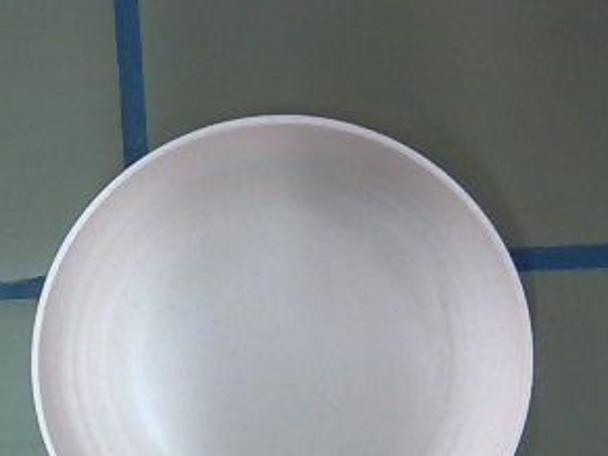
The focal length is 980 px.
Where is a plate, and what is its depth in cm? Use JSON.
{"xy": [285, 335], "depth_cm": 40.9}
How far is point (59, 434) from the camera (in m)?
0.40
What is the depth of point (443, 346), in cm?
40.6
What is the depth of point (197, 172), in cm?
38.6
